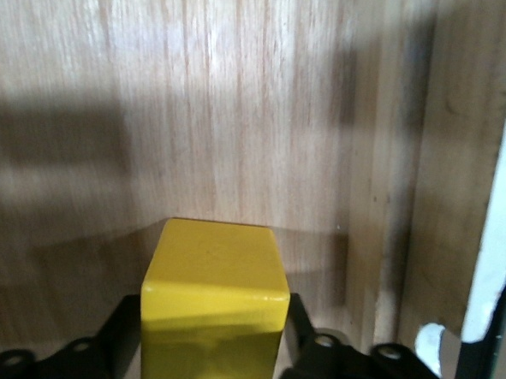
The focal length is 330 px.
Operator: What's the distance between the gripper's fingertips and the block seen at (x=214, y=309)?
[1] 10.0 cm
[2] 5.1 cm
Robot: 2
